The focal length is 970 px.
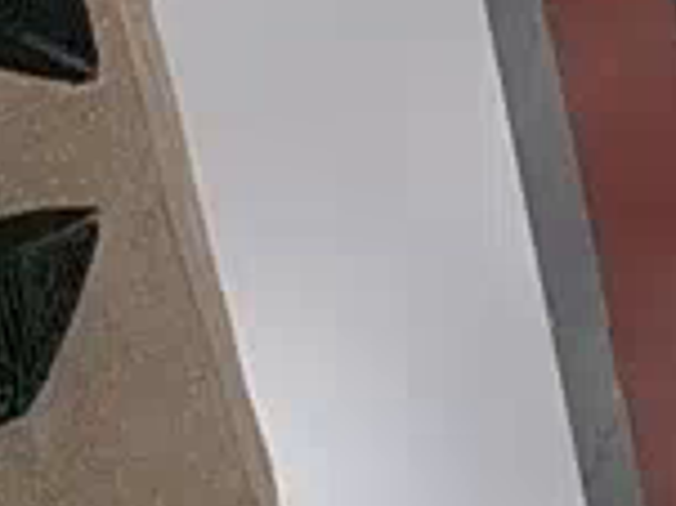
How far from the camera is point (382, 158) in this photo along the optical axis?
0.428m

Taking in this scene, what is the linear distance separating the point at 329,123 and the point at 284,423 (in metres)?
0.121

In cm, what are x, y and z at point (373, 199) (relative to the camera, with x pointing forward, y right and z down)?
(42.4, 1.6, -2.4)

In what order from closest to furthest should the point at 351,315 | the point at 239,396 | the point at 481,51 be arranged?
the point at 239,396
the point at 351,315
the point at 481,51

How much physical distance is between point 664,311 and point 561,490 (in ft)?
7.409

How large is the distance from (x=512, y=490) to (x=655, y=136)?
7.595 feet

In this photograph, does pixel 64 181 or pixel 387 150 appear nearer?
pixel 64 181

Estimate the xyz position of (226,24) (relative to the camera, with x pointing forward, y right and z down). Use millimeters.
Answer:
(357, -41, -85)

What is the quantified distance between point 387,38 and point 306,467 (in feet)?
0.609

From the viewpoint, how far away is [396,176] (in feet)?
1.428

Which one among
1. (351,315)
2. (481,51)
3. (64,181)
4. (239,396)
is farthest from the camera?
(481,51)

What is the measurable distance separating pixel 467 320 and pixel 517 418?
7.1 cm

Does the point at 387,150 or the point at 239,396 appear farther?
the point at 387,150

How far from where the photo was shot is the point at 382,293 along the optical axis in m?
0.431

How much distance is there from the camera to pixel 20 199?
0.295m

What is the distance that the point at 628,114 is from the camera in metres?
2.499

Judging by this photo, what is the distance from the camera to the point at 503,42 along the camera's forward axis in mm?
2009

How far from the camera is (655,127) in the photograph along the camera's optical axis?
263.9cm

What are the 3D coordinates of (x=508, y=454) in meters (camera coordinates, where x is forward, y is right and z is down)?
(0.510, 0.089, 0.104)

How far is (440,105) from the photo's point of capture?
458mm

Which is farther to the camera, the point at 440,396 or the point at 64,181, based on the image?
the point at 440,396

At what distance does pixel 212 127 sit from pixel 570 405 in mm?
2029

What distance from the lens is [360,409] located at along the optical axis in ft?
1.382
